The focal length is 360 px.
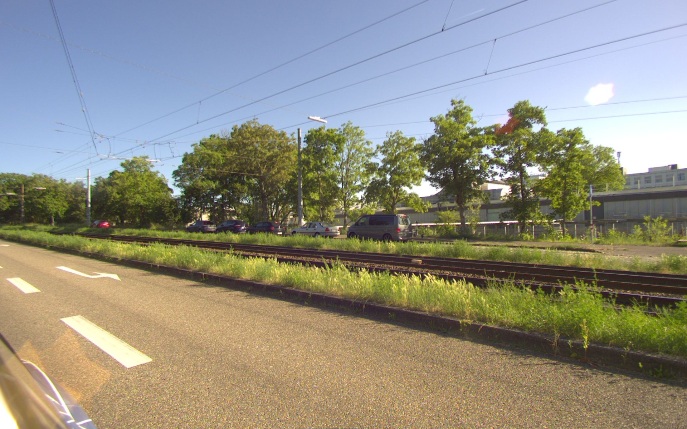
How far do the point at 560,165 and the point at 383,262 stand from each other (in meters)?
18.1

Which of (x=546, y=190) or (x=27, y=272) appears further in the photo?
(x=546, y=190)

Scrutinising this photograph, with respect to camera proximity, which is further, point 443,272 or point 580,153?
point 580,153

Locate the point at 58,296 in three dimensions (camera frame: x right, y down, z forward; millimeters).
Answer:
(-5537, 1595, 7077)

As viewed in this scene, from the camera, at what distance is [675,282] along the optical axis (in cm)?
826

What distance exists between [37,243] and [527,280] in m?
27.1

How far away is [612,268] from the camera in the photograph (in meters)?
9.83

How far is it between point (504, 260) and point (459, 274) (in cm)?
377

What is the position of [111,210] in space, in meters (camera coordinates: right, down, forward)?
(-46.36, -0.51, 73.14)

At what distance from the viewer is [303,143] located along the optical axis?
122 ft

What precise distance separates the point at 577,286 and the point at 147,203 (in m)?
70.2

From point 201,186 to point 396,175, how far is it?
26629mm

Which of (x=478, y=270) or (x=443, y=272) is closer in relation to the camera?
(x=443, y=272)

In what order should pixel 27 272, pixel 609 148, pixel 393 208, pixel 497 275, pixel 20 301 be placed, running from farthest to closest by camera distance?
pixel 609 148 → pixel 393 208 → pixel 27 272 → pixel 497 275 → pixel 20 301

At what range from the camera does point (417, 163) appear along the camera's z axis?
105ft

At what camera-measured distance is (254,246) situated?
65.7 feet

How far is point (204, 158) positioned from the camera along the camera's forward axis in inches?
1861

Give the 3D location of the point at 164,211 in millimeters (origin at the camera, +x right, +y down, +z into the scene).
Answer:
(-30463, -251, 62721)

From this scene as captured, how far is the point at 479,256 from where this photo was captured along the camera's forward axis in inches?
499

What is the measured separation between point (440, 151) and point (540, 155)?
6.86 m

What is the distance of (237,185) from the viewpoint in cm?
4793

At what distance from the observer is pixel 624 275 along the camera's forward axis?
8863mm

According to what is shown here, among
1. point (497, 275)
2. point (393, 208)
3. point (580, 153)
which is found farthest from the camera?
point (393, 208)
